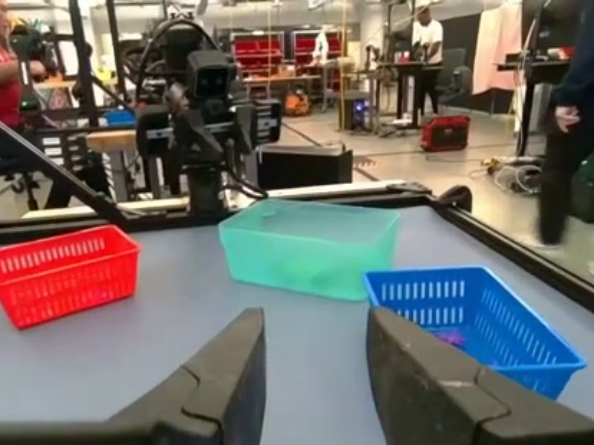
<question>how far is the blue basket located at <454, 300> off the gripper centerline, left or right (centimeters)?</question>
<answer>That's 15.2 centimeters to the right.</answer>
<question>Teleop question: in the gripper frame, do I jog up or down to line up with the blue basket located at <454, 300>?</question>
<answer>Go down.</answer>
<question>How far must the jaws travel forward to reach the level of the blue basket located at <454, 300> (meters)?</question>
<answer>0.285 meters or so.</answer>
